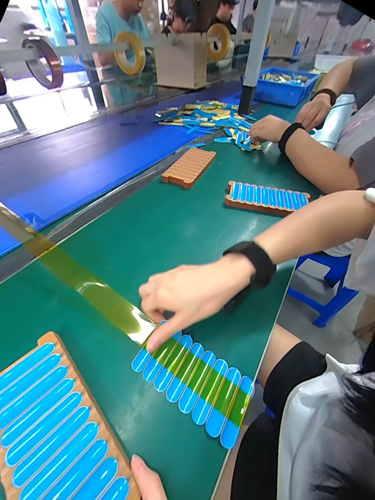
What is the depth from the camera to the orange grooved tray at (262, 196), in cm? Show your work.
Opposite edges: (226, 190), (307, 203)
Actual size across the view ≈ 17.9 cm
Size in pixels = √((307 - 226)² + (203 - 190)²) = 82 px
Focal length ≈ 190 px
Depth = focal length × actual size / size in pixels = 190 × 17.9 / 82 = 41.5 cm
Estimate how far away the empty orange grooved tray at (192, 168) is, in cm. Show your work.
Opposite edges: (162, 180), (215, 152)
Actual size across the view ≈ 15.5 cm
Size in pixels = √((215 - 162)² + (180 - 152)²) = 60 px
Depth = focal length × actual size / size in pixels = 190 × 15.5 / 60 = 49.1 cm
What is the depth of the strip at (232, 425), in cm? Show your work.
Opposite edges: (250, 379), (224, 448)
Actual size across the view ≈ 7.5 cm
Size in pixels = √((250 - 224)² + (448 - 379)²) = 74 px
Depth = focal length × actual size / size in pixels = 190 × 7.5 / 74 = 19.3 cm
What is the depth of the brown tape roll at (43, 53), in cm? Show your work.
Opposite edges: (32, 39), (55, 89)
Actual size across the view ≈ 15.7 cm
Size in pixels = √((55 - 32)² + (89 - 39)²) = 55 px
Depth = focal length × actual size / size in pixels = 190 × 15.7 / 55 = 54.2 cm
